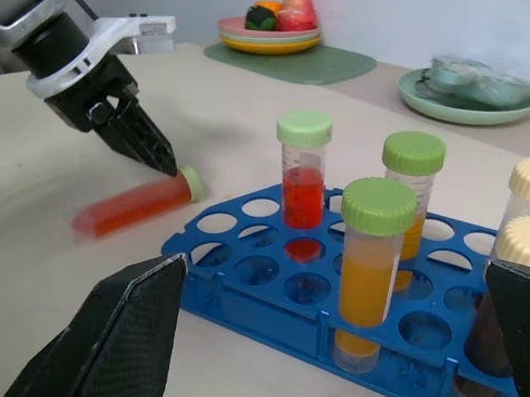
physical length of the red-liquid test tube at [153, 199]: 11.7 centimetres
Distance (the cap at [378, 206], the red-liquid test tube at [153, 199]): 25.3 centimetres
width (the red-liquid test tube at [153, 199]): 2.9 centimetres
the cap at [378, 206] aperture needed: 3.2 centimetres
